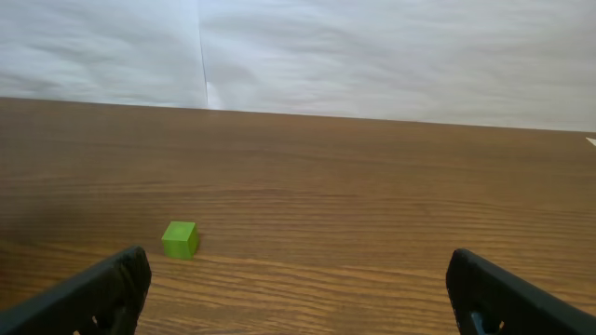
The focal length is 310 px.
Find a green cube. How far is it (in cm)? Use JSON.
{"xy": [180, 238], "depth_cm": 30.2}
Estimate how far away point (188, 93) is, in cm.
64.3
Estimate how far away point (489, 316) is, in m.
0.079
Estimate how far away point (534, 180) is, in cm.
46.4
